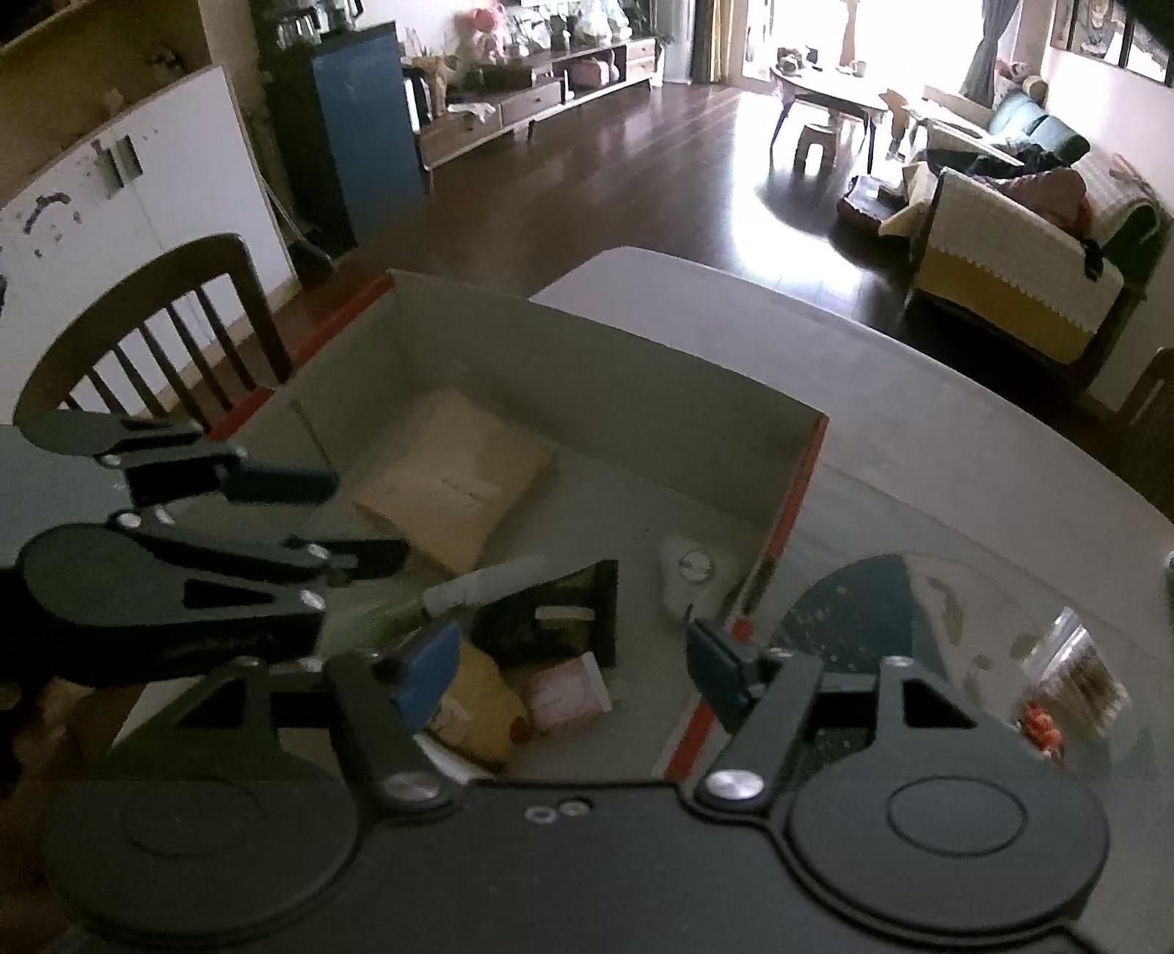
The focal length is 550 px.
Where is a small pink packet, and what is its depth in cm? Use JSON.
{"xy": [567, 690], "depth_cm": 24.6}
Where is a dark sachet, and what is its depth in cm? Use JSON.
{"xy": [551, 615], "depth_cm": 26.3}
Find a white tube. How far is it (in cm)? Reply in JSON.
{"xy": [486, 583], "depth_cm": 26.7}
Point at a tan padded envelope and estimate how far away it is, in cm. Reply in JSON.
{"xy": [454, 492], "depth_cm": 29.9}
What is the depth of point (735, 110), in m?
2.99
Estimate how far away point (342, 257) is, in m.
1.87
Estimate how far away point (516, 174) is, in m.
2.25
